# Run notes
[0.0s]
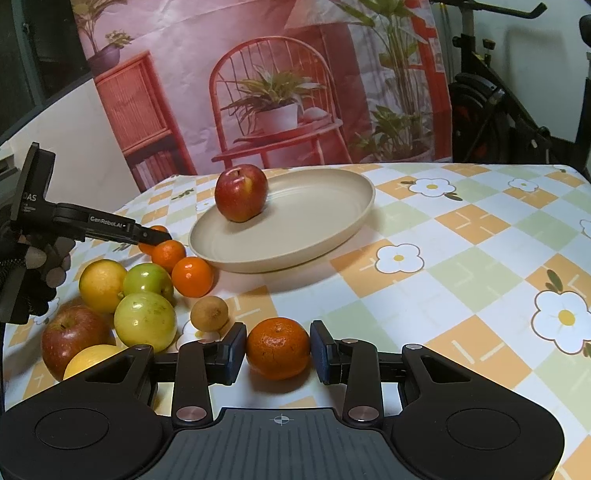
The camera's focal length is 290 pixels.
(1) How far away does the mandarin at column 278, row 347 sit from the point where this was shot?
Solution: 0.125m
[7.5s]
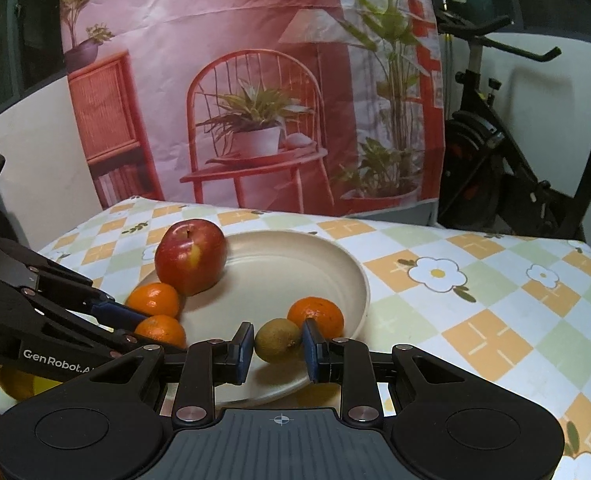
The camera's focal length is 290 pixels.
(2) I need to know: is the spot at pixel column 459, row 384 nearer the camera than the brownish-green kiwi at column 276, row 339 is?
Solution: yes
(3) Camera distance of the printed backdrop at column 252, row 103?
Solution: 0.787m
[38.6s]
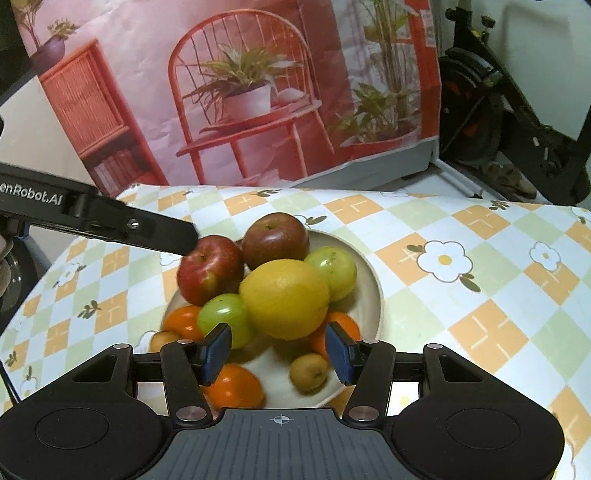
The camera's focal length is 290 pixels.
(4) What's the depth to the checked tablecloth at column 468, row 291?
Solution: 0.226m
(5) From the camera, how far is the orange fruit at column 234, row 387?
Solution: 0.176m
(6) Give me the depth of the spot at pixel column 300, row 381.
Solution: 0.184m
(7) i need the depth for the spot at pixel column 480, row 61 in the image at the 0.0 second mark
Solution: 0.816m
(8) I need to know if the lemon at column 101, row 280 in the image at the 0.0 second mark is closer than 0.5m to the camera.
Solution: yes
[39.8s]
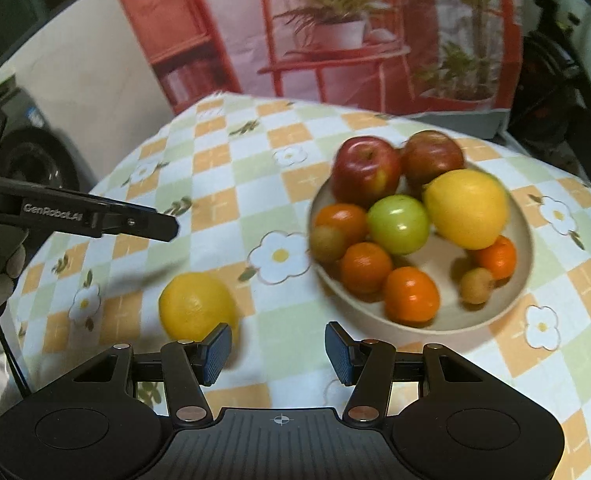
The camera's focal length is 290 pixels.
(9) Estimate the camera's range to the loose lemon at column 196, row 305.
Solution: 0.180m
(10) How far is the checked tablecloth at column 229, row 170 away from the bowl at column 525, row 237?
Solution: 0.332m
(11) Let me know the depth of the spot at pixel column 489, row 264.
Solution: 0.183m
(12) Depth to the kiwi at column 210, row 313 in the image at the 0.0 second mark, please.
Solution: 0.191m
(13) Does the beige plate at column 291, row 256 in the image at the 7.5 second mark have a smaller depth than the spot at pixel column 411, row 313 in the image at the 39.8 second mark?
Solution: no
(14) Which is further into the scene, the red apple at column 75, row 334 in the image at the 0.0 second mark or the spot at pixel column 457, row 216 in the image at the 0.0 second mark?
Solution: the spot at pixel column 457, row 216 in the image at the 0.0 second mark
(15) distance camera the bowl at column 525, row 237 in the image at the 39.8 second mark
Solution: 0.190m
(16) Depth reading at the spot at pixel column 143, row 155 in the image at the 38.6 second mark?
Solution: 0.748m
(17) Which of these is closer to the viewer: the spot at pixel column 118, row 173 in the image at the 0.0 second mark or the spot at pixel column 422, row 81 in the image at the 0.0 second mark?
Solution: the spot at pixel column 422, row 81 in the image at the 0.0 second mark
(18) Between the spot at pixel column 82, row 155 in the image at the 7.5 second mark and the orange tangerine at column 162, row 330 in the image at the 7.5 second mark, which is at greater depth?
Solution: the spot at pixel column 82, row 155 in the image at the 7.5 second mark
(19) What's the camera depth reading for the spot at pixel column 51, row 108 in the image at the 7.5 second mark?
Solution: 0.790m
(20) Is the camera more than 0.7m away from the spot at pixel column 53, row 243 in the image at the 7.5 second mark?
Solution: no
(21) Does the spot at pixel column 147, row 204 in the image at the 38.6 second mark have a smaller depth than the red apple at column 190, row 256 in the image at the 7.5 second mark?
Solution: no
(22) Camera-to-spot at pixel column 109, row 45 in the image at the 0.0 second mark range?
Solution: 0.638m
